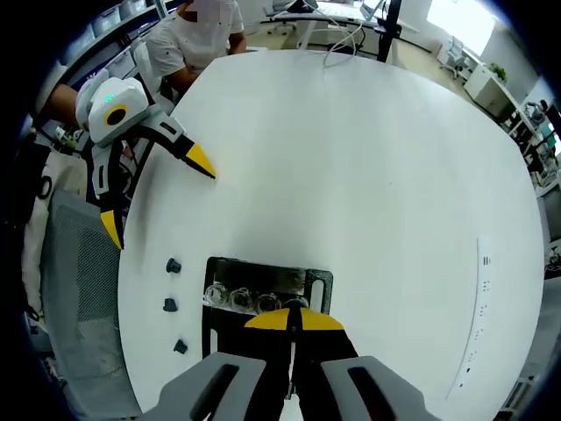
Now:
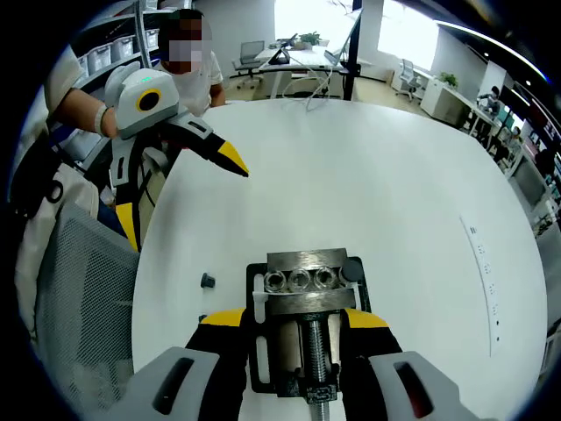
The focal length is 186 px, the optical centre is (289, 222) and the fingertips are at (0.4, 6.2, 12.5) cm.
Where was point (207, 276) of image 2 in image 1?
[173, 262]
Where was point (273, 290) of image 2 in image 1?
[214, 301]
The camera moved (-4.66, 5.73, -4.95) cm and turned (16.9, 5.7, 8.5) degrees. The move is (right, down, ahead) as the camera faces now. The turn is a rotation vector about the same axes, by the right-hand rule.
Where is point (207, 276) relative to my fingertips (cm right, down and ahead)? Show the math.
In image 1: (173, 262)
Lens distortion: too large to triangulate
Estimated depth ≈ 19.8 cm
Right of the camera ≈ -9.8 cm
Down from the camera ≈ 6.4 cm
From the fingertips = (right, down, depth) - fingertips = (-9.8, 6.4, 19.8) - (0.4, 6.2, 12.5) = (-10.2, 0.2, 7.3) cm
Is that point where the fingertips would close? no
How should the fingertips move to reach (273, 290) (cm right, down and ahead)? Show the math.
In image 1: (214, 301)
Lens distortion: too large to triangulate
Estimated depth ≈ 15.4 cm
Right of the camera ≈ -1.5 cm
Down from the camera ≈ 5.9 cm
From the fingertips = (right, down, depth) - fingertips = (-1.5, 5.9, 15.4) - (0.4, 6.2, 12.5) = (-1.9, -0.3, 2.9) cm
Is that point where the fingertips would close? no
